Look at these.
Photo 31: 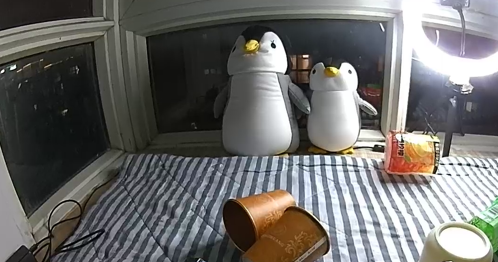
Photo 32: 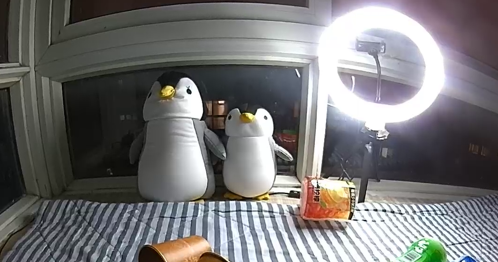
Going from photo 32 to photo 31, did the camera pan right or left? Left
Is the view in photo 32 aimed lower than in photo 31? No
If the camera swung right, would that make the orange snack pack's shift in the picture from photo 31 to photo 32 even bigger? Yes
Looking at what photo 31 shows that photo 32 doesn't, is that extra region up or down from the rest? Down
